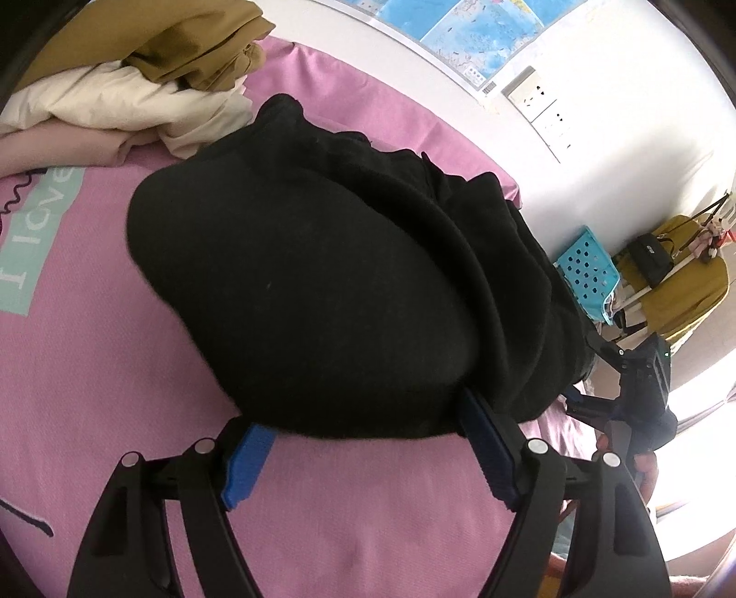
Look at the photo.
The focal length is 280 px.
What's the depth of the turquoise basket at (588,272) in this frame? 26 in.
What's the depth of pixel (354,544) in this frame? 4 in.
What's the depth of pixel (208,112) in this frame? 5 in.
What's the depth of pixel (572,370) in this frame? 7 in.
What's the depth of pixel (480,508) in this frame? 6 in.
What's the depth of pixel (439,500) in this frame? 5 in.
